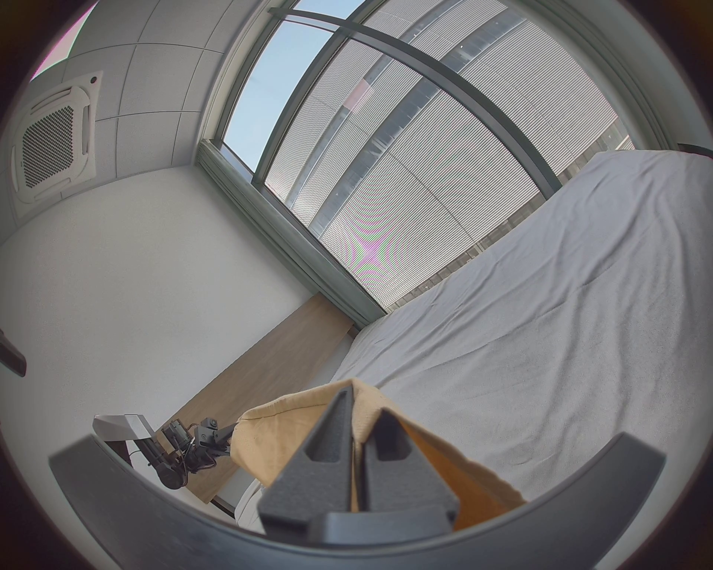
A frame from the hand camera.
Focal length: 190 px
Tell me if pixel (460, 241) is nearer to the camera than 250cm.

Yes

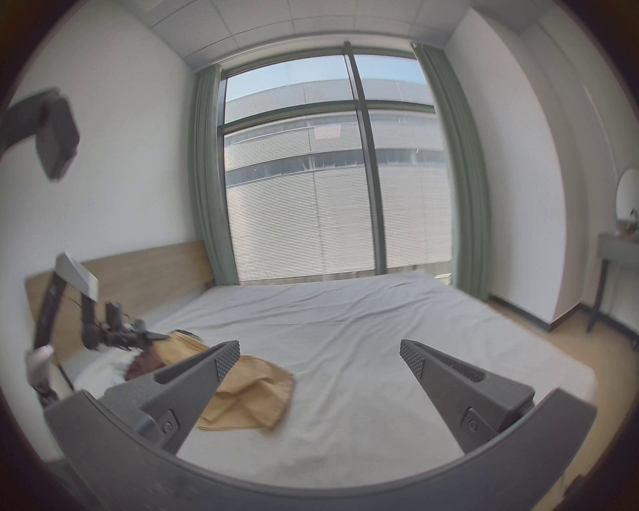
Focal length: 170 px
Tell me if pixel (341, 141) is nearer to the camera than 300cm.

Yes

